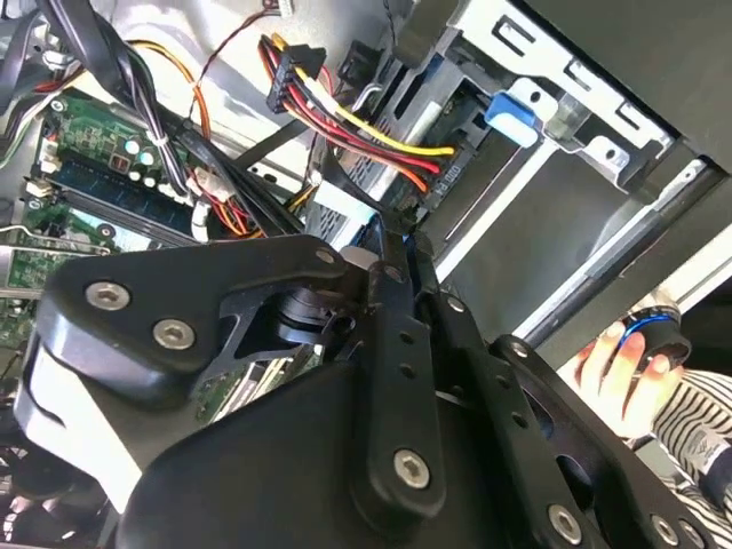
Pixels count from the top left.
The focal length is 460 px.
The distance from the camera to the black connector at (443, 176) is 0.146 m.
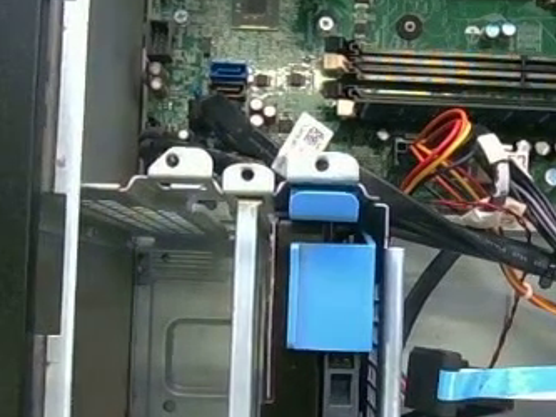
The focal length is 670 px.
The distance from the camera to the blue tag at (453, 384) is 0.137 m.
